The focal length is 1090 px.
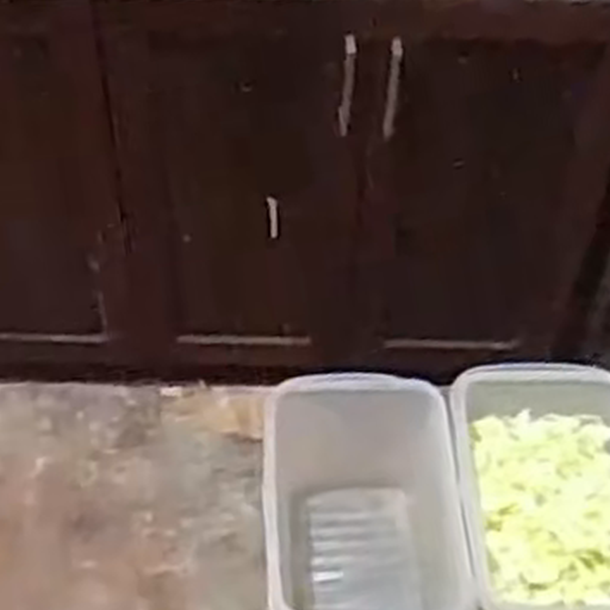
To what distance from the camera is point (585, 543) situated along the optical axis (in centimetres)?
60.1

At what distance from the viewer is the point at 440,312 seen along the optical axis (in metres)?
1.617

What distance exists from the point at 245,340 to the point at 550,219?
19.50 inches

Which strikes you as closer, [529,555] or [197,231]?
[529,555]

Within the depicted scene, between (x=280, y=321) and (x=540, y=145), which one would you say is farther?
(x=280, y=321)

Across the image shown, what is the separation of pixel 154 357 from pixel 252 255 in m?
0.263

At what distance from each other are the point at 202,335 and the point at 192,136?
1.146ft

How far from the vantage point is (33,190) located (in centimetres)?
158.0

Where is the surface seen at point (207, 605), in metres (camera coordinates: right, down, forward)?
(-0.059, 0.180, 0.660)

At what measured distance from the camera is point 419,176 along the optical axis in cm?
148.8

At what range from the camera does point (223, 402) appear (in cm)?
75.0

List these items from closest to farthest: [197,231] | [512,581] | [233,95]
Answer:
[512,581] < [233,95] < [197,231]

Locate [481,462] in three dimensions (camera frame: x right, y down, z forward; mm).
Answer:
(100, 89, 632)

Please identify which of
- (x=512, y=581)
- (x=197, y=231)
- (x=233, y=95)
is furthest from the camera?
(x=197, y=231)

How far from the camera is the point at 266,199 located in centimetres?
151.1

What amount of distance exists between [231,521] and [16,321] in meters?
1.101

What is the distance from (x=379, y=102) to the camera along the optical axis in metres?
1.373

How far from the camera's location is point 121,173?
1.539 metres

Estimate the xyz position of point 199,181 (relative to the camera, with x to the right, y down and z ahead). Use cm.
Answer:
(-14.9, -17.3, 151.3)

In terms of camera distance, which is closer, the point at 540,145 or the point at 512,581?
the point at 512,581

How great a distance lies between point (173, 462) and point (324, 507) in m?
0.105

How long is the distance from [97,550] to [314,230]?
0.897 meters

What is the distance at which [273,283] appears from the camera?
5.269ft
